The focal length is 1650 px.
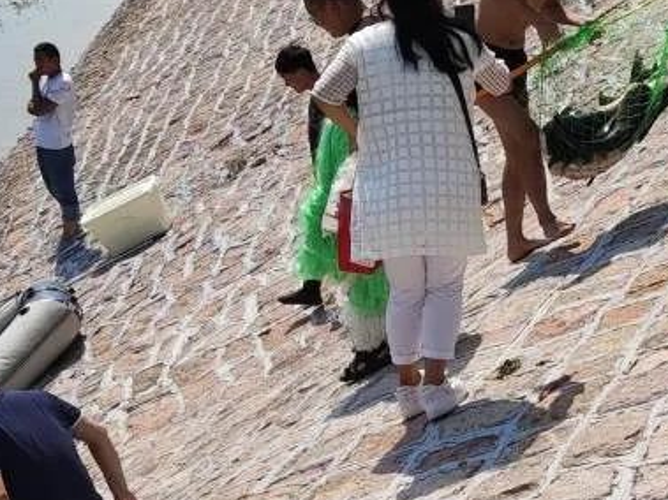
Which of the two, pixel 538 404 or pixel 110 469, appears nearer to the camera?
pixel 538 404

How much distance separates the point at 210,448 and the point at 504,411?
7.90 ft

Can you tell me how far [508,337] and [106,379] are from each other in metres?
3.97

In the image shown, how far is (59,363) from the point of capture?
1045 centimetres

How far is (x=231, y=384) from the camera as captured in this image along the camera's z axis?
8612mm

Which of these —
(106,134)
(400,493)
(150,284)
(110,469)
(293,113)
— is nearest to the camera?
(400,493)

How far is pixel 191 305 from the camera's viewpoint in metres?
10.2

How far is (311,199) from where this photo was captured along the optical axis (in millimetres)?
7010

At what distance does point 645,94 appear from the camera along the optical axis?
7.27 meters

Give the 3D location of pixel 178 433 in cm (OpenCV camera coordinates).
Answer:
(-77, 92, 831)

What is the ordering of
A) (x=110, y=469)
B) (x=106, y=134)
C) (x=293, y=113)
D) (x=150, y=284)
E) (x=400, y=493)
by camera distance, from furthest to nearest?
(x=106, y=134) → (x=293, y=113) → (x=150, y=284) → (x=110, y=469) → (x=400, y=493)

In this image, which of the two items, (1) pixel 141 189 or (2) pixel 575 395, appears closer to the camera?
(2) pixel 575 395

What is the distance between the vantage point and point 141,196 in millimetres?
11871

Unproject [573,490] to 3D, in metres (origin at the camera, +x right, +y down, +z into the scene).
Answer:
(0.67, 0.68, 4.61)

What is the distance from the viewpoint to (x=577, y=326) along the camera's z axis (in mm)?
6049

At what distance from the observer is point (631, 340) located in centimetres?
560

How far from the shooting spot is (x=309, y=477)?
586cm

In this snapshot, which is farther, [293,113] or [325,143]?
[293,113]

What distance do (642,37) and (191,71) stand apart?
9.21 metres

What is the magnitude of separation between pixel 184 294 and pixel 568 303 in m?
4.46

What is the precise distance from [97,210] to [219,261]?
1.59 metres

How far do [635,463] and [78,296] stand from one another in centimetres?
754

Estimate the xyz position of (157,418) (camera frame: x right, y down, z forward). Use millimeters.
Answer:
(-926, 886, 8748)
